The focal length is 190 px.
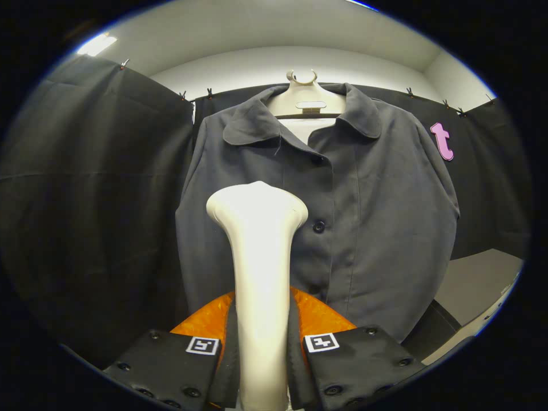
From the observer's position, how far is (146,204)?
678 mm

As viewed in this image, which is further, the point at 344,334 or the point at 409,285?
the point at 409,285

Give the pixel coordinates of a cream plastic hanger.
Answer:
(307, 100)

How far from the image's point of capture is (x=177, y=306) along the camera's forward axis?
729mm

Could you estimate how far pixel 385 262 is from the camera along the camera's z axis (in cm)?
21.6

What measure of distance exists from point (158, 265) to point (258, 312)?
818 mm

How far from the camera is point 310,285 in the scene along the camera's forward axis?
231 mm

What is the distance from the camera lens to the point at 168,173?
837 millimetres

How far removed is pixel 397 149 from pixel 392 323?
1.052ft

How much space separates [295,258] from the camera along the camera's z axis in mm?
239

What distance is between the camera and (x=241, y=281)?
11.0 centimetres

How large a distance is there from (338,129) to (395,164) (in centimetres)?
10.4

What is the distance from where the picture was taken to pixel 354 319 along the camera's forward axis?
212 millimetres

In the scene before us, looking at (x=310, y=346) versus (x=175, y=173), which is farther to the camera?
(x=175, y=173)

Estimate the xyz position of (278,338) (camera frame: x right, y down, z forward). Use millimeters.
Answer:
(4, 87, 81)

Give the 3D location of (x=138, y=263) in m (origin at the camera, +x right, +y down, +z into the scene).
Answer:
(-0.545, 0.266, 0.580)

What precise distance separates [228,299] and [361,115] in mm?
300

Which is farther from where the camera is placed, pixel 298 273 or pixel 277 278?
pixel 298 273
